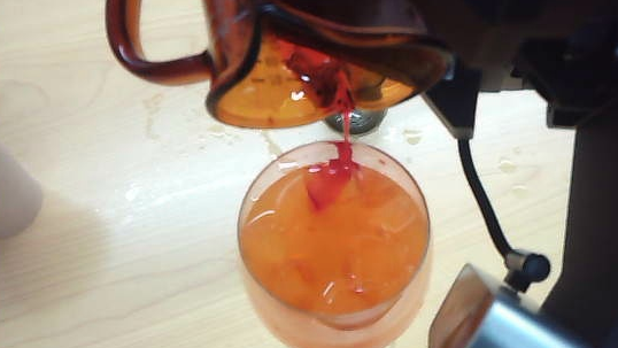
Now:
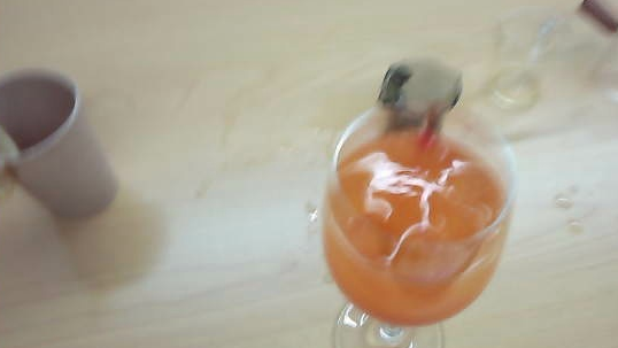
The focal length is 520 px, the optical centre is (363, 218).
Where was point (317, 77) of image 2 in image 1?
hidden
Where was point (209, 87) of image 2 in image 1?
[126, 72]
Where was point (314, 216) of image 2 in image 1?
hidden
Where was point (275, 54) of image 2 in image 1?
[194, 26]
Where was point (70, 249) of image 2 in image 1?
[3, 272]
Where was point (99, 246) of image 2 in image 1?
[32, 265]
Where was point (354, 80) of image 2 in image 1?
hidden
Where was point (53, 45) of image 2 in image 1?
out of view
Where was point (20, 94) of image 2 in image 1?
out of view
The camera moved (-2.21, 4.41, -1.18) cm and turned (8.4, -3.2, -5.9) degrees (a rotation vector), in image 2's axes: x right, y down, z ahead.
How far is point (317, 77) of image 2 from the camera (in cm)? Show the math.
Match in image 1: hidden, so can't triangulate
Depth ≈ 47.9 cm
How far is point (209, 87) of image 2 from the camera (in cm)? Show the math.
Match in image 1: (126, 72)
Lens distortion: small
Corrected for the turn = (126, 72) rotated by (-8.4, 3.2, 5.9) degrees = (179, 133)
Parallax in y = 133 − 87 = 46 px
Pixels from centre = 133 − 218 = -85 px
Depth = (focal length × move down − pixels from centre × move ahead) ÷ parallax = (520 × 4.41 − (-85) × (-1.18)) ÷ 46 = (2293.2 − 100.3) ÷ 46 = 2192.9 ÷ 46 = 47.7 cm
